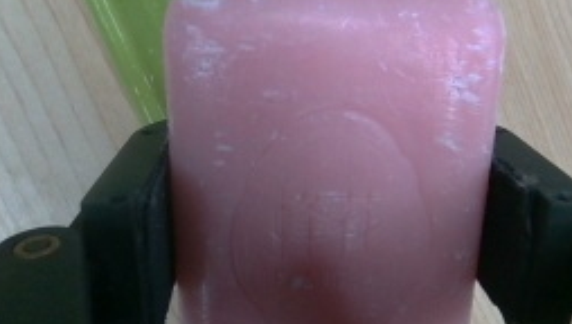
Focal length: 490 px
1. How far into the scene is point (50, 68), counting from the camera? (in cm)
15.7 centimeters
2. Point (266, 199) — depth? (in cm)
7.4 centimeters
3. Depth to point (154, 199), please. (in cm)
7.4 centimeters
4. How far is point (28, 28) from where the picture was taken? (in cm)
15.3 centimeters
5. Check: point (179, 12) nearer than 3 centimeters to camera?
Nope
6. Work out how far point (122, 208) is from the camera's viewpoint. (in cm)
6.8 centimeters
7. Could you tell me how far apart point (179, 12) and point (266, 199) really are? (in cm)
3.0 centimeters
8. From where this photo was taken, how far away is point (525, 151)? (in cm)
8.4 centimeters
